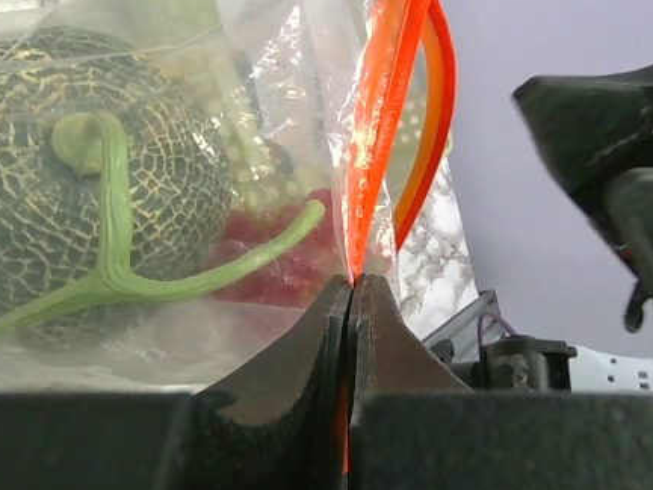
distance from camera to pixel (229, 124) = 15.9 cm.
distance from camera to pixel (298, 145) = 15.0 cm.
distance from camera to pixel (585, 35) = 73.5 cm.
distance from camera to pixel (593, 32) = 73.0 cm.
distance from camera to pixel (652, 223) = 18.2 cm.
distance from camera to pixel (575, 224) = 77.5 cm.
